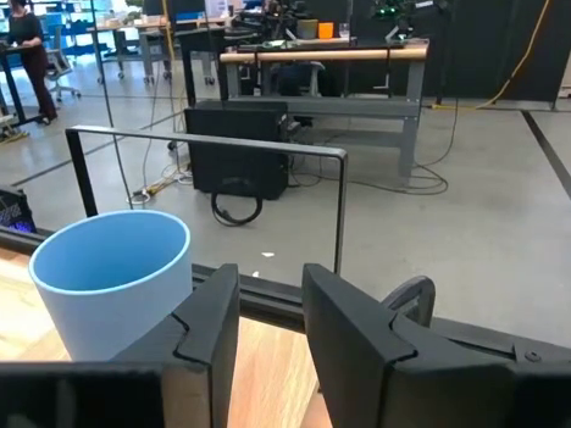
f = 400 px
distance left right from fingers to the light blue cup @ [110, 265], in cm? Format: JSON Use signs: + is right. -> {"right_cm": -8.9}
